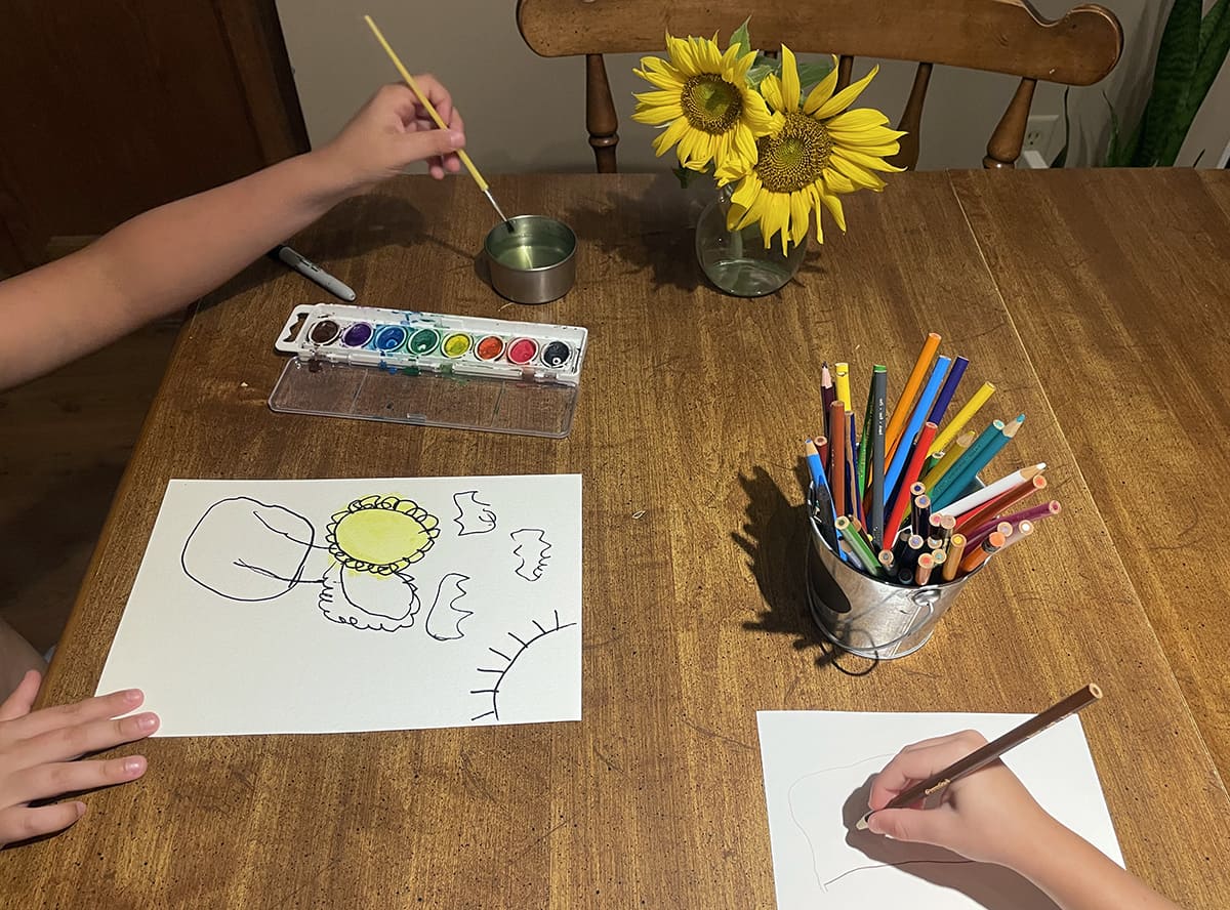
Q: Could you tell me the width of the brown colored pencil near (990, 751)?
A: 0.3 inches
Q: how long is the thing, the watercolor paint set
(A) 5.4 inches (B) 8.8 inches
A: (B)
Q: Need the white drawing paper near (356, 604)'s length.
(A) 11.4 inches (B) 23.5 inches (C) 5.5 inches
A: (A)
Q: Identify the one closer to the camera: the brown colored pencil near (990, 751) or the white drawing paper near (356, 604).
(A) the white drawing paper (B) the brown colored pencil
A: (B)
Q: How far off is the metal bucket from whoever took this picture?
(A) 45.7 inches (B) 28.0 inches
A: (B)
